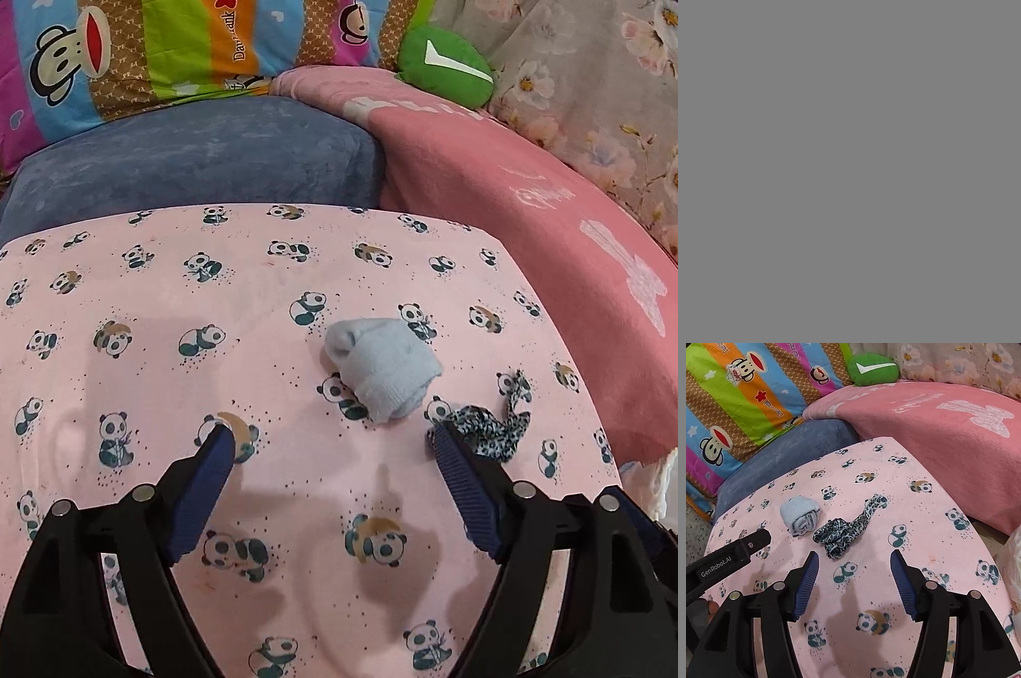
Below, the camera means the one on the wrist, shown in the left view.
Q1. How far back from the lens is the crumpled black-and-white leopard-print cloth at pixel <489, 425>, in centimeters? Number only.
A1. 17.8

Q2. Camera-to-rolled pale-blue sock at pixel <382, 373> range, in centimeters? Number only.
A2. 16.6

Q3. distance from camera to the pink blanket at pixel <562, 245>, in centimeters? Number only.
A3. 34.4

Q4. From this vantage point, how far off is the blue-grey cushion at pixel <193, 162>, in centimeters? Number only.
A4. 37.7

